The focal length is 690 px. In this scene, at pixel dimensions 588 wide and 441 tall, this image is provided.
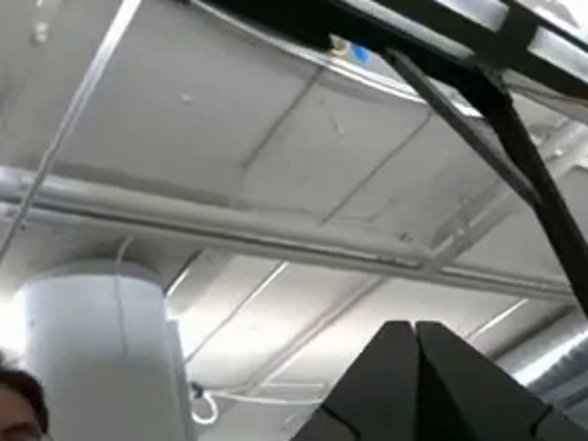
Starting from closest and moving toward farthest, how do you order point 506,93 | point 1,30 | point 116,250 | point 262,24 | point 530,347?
1. point 262,24
2. point 506,93
3. point 1,30
4. point 116,250
5. point 530,347

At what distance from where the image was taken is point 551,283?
152.21 inches

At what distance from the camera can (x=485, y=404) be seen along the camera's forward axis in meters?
0.07

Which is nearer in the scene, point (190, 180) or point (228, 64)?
point (228, 64)

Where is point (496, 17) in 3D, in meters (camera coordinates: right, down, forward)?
(0.453, -0.451, 1.498)

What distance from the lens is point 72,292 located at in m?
3.14

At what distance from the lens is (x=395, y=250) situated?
342.0 centimetres

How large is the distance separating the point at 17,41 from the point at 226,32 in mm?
660

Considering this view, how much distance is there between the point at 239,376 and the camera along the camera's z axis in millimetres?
4246

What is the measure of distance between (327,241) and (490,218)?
812mm

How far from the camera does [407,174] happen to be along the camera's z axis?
3.18 metres

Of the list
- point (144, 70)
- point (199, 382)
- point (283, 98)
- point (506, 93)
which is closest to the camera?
point (506, 93)

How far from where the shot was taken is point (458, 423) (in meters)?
0.08

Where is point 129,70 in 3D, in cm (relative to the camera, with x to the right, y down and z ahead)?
(-56.1, -51.8, 244.2)

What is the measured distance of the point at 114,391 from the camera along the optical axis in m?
2.90

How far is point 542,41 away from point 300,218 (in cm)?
176.8

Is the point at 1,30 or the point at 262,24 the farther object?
the point at 1,30

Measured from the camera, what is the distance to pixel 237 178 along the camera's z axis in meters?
2.97

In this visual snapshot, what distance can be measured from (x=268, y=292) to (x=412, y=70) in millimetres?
2795

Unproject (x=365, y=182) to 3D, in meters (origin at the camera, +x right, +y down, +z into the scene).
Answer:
(0.336, -0.173, 3.145)

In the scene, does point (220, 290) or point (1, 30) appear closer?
point (1, 30)

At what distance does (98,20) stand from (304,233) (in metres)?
1.41

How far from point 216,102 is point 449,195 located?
131.1 centimetres
